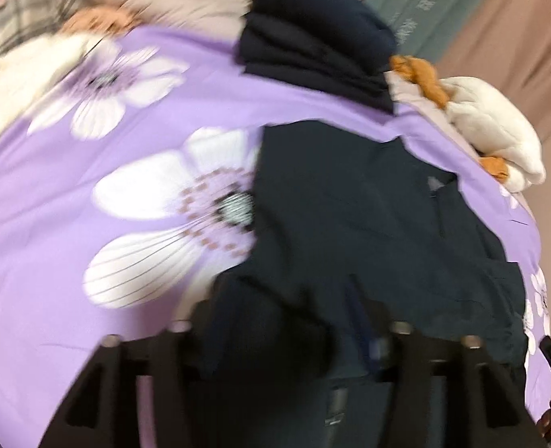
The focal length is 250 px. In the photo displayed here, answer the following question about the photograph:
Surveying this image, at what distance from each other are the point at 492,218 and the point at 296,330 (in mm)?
624

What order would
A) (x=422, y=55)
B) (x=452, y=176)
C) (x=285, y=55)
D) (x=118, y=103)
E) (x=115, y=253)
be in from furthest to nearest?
(x=422, y=55) → (x=452, y=176) → (x=285, y=55) → (x=118, y=103) → (x=115, y=253)

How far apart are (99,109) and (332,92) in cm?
35.6

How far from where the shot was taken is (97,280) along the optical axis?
14.3cm

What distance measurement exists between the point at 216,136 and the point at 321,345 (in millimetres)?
219

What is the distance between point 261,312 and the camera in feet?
0.53

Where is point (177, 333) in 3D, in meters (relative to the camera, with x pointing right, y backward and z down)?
(-0.035, -0.077, 0.038)

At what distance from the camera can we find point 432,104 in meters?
0.48

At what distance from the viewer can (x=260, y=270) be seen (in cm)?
16.5

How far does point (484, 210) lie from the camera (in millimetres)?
449

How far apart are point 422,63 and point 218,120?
0.76 m

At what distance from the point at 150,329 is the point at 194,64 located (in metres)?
0.38

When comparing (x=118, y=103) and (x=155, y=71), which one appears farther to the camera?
(x=155, y=71)

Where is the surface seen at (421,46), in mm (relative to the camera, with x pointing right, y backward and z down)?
(653, -769, -822)

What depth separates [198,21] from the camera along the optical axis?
0.35 m

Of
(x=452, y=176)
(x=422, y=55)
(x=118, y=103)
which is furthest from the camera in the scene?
(x=422, y=55)

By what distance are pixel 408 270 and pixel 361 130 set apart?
262 millimetres

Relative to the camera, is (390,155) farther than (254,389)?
Yes

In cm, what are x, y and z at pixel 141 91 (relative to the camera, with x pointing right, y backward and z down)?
(-17.8, -25.4, -16.9)

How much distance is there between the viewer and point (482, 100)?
440mm

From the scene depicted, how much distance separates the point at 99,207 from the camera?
164mm

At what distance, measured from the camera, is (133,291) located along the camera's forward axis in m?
0.15

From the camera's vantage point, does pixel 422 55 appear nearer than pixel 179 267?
No
